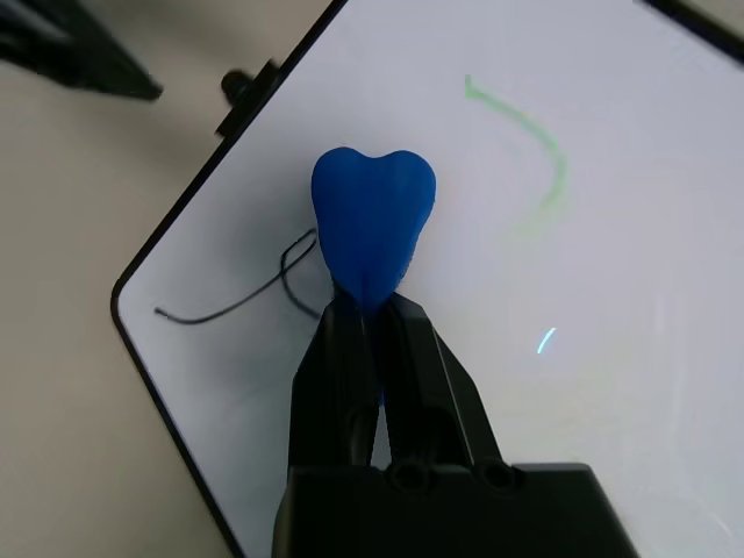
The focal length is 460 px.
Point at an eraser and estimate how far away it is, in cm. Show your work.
Position in the image: (373, 221)
Opposite edges: (368, 313), (374, 157)
Size in the image = sqrt((374 - 368)^2 + (313 - 157)^2) = 156 px
Actual size: about 4.1 cm
Depth = focal length * actual size / size in the image = 460 * 4.1 / 156 = 12.1 cm
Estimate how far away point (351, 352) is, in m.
0.096
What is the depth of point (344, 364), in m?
0.093
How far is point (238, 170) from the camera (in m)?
0.178
